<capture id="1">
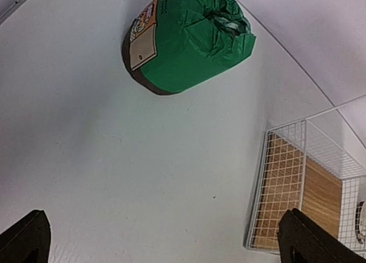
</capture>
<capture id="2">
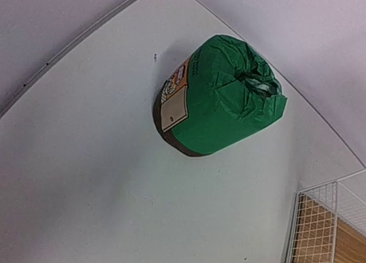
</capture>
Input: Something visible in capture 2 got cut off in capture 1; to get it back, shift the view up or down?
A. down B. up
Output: B
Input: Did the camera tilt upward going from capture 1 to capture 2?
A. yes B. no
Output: A
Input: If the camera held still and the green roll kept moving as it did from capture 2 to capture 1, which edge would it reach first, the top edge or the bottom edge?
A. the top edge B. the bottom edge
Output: A
